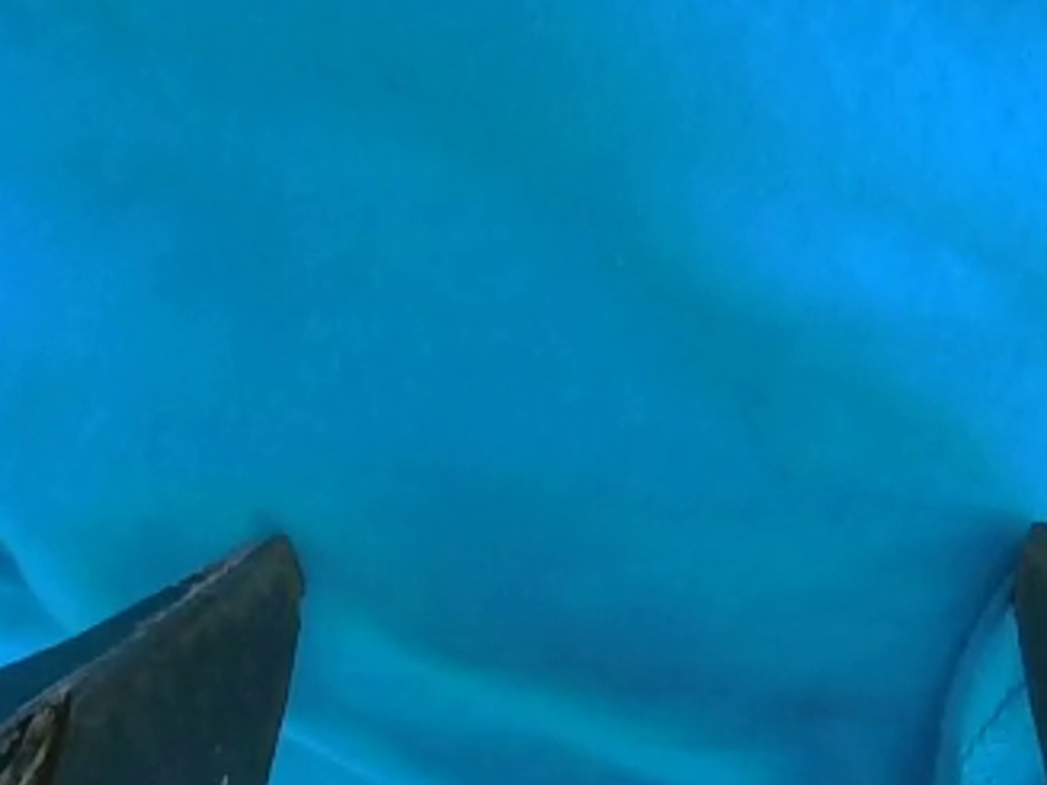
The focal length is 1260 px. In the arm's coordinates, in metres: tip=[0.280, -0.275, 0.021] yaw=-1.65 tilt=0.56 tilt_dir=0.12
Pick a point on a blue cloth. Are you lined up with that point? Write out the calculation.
Blue cloth: at (443, 110)
Going straight down, the gripper lands at: (650, 567)
Gap right in the image ≈ -0.021 m
Gap up in the image ≈ 0.053 m
Image right, in the arm's axes = (cos(yaw), sin(yaw)) = (cos(-1.65), sin(-1.65)) = (-0.079, -0.997)
Image up, in the arm's axes = (-sin(yaw), cos(yaw)) = (0.997, -0.079)
Move = gap right · image right + gap up · image up = -0.021 · (-0.079, -0.997) + 0.053 · (0.997, -0.079) = (0.054, 0.017) m
New position = tip + move = (0.280, -0.275) + (0.054, 0.017) = (0.334, -0.258) m
Length of the move = √(0.054² + 0.017²) = 0.057 m
Lined up (within 0.02 m)? 0.057 ≥ 0.02, so no
